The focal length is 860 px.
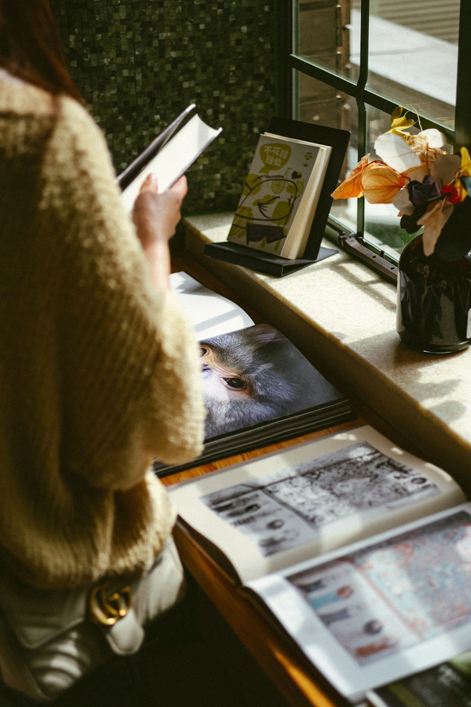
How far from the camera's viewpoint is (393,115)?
52.6 inches

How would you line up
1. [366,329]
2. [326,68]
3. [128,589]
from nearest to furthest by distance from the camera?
[128,589] → [366,329] → [326,68]

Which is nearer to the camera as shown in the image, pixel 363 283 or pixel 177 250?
pixel 363 283

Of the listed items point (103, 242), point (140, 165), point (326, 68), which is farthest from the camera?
point (326, 68)

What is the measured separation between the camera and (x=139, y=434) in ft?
2.69

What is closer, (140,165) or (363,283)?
(140,165)

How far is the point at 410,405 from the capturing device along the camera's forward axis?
1.23 m

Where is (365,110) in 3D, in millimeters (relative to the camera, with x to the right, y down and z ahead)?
(237, -443, 1568)

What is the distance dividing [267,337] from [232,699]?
740mm

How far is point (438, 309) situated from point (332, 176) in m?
0.41

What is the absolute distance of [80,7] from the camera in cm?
168

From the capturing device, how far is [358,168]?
1.37 metres

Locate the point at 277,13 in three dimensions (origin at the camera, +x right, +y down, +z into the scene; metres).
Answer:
(0.09, -0.71, 1.79)

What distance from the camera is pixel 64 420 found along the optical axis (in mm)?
818

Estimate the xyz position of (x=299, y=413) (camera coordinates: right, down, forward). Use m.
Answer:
(0.10, 0.09, 1.31)

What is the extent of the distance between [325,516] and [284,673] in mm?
234

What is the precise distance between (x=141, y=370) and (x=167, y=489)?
0.44 meters

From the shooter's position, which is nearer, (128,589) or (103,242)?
(103,242)

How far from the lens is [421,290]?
49.6 inches

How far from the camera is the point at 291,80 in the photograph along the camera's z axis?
183cm

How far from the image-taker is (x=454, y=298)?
1250mm

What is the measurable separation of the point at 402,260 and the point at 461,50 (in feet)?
1.04

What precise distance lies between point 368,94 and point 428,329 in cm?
50
